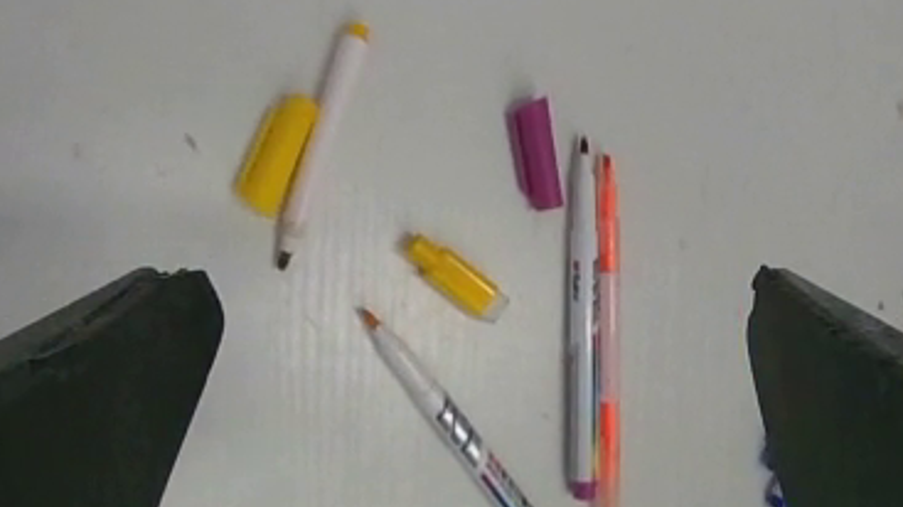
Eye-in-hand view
Q1. When the orange pen @ x=608, y=335 is spotted before the yellow-tipped pen @ x=321, y=134 during a straight side-to-side glance across the photo, toward which side, right or left, is the glance moving?
1. left
2. right
A1. 1. left

Q2. Cropping away the upper part of the picture bit by bit, which of the big yellow cap @ x=274, y=153 or the small yellow cap @ x=456, y=279 is the last to remain?
1. the big yellow cap
2. the small yellow cap
A2. 2. the small yellow cap

Q3. Along the image's horizontal, which way should someone push the purple cap @ x=535, y=153 to move it toward the yellow-tipped pen @ x=321, y=134, right or left?
1. right
2. left
A3. 2. left

Q4. Should a gripper that must stay clear of the big yellow cap @ x=274, y=153 avoid moving left from the orange pen @ x=608, y=335, as seen by the camera?
1. yes
2. no
A4. 1. yes

Q5. If you had to point to where the big yellow cap @ x=274, y=153 is, would you point right or left of centre?
1. right
2. left
A5. 2. left

